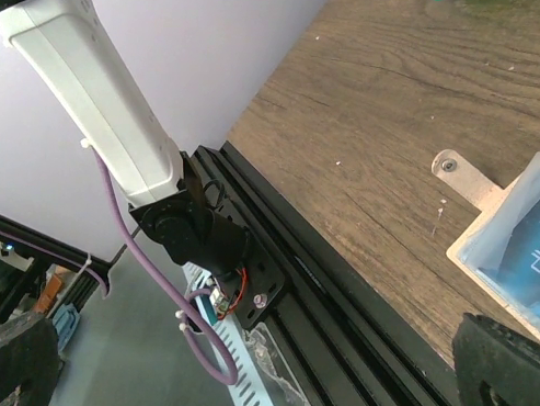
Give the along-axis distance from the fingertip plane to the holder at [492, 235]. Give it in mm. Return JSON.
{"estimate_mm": 173}
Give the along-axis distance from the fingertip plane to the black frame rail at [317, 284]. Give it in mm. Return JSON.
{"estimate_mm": 260}
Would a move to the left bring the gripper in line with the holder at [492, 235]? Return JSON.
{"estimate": false}
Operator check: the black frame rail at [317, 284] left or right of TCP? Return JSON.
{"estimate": "right"}
